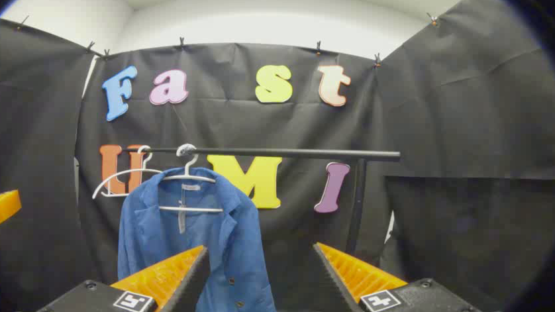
| further back: the spot at pixel (135, 156) or the spot at pixel (289, 122) | spot at pixel (289, 122) |
| the spot at pixel (371, 245) depth from viewpoint (cm) | 101.0 |
| estimated depth of the spot at pixel (88, 130) (cm) | 79.6 |
| the spot at pixel (398, 95) distance from viewpoint (cm) | 97.1 |
| distance from camera to the spot at pixel (425, 181) (cm) | 79.0 |
| viewer distance to the spot at pixel (201, 107) (cm) | 100.0 |
| estimated 3D distance, the spot at pixel (135, 156) to the spot at pixel (88, 130) (cm) | 37.0 |
